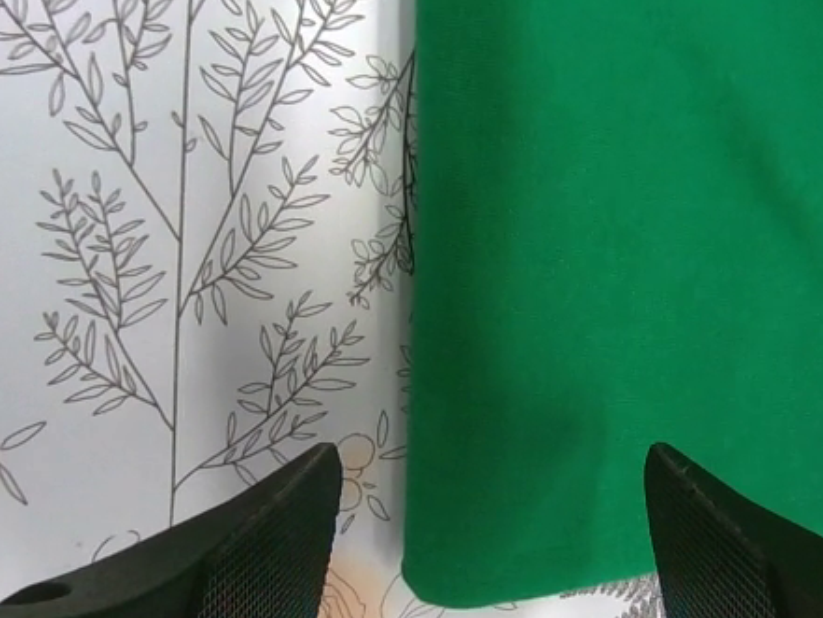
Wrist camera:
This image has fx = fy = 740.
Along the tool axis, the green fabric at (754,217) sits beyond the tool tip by 0.062m.
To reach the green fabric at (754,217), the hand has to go right.
